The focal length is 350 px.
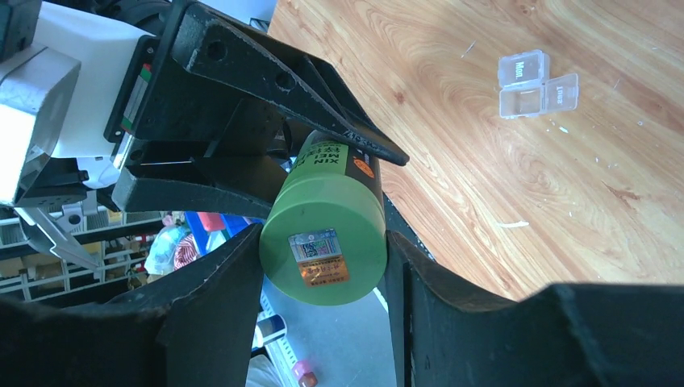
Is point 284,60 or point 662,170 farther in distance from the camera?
point 662,170

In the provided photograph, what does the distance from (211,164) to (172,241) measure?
308.0 centimetres

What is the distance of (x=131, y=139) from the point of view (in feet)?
0.500

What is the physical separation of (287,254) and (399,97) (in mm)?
371

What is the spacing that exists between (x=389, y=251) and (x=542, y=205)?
28.5 cm

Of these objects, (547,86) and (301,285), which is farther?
(547,86)

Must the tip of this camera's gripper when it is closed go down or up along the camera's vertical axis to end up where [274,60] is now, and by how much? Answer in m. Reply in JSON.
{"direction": "up", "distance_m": 0.072}

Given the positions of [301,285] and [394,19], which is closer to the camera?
[301,285]

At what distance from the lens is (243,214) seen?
0.186m

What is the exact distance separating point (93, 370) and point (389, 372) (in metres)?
0.566

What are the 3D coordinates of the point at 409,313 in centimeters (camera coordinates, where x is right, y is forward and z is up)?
(1.9, 9.1, -3.2)

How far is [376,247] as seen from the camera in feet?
0.413

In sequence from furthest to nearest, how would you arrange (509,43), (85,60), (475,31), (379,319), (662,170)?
(379,319), (475,31), (509,43), (662,170), (85,60)

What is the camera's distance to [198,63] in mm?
128

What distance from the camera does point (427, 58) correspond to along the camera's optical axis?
41.6cm

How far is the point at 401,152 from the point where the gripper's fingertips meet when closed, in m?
0.071

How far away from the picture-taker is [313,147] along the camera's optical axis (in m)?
0.173

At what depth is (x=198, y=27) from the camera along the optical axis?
0.123 meters

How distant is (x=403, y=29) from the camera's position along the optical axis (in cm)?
43.7

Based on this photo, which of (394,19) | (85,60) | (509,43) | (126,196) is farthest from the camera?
(394,19)

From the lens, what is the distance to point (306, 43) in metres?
0.586

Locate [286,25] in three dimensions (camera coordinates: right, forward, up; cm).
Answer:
(-9.3, 62.1, 29.9)

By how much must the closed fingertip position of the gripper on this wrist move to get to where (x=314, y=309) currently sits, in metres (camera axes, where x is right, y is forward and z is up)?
(-0.042, 0.528, -0.213)

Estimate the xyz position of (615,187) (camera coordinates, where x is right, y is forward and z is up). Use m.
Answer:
(0.239, 0.295, 0.003)

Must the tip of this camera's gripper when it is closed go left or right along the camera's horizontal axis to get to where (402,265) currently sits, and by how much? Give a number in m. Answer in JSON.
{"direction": "right", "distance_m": 0.024}

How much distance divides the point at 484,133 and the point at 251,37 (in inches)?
11.98

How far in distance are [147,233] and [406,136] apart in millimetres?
4723
